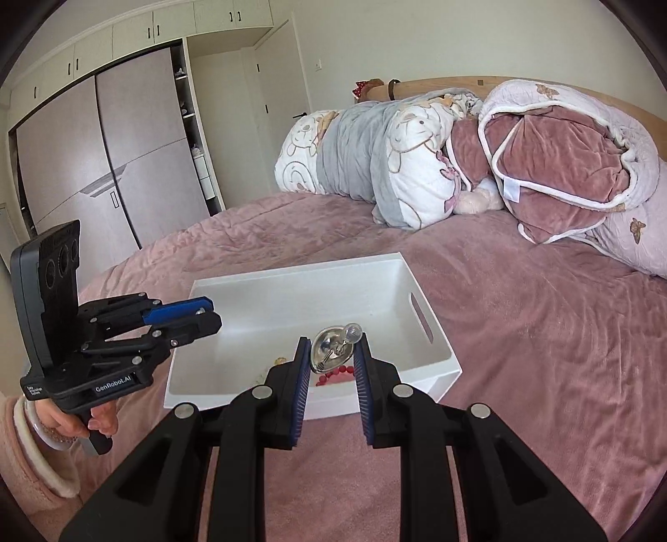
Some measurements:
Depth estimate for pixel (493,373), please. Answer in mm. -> 289 mm
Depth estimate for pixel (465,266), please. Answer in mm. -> 444 mm
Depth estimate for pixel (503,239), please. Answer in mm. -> 501 mm
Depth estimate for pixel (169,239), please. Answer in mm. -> 894 mm
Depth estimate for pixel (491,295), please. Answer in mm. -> 399 mm
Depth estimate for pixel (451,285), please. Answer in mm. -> 412 mm
